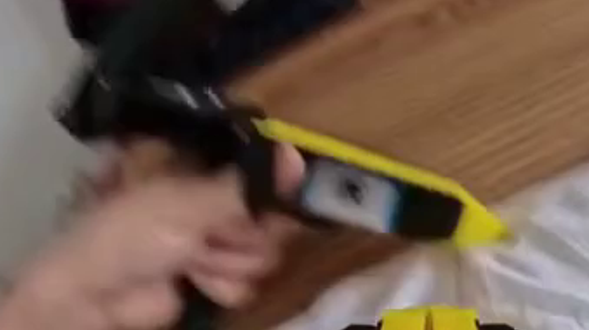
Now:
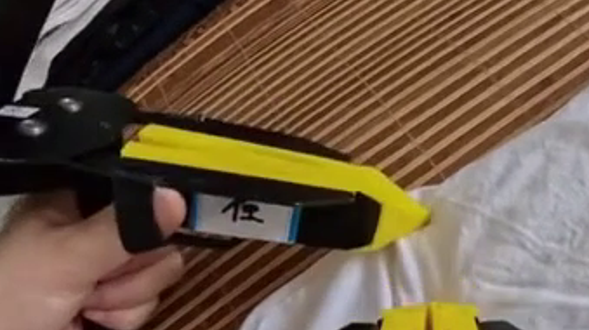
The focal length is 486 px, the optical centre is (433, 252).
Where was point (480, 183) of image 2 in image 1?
[539, 203]
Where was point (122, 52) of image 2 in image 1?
[222, 61]
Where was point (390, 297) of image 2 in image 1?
[451, 293]
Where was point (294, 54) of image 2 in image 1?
[382, 82]
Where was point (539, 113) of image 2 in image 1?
out of view
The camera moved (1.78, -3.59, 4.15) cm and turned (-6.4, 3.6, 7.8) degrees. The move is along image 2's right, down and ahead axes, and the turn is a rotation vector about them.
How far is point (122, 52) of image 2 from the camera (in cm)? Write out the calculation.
Same point in image 1: (222, 61)
Lens distortion: too large to triangulate
Depth ≈ 51.8 cm
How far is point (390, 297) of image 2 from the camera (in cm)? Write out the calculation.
Same point in image 1: (451, 293)
Lens distortion: small
Corrected for the turn = (451, 293) rotated by (6.4, -3.6, -7.8) degrees = (422, 238)
Parallax in y = 238 − 297 = -59 px
Pixels from centre = 238 − 252 = -14 px
Depth = (focal length × move down − pixels from centre × move ahead) / parallax = (486 × (-3.59) − (-14) × 4.15) / (-59) = (-1744.74 − (-58.1)) / (-59) = -1686.64 / (-59) = 28.6 cm
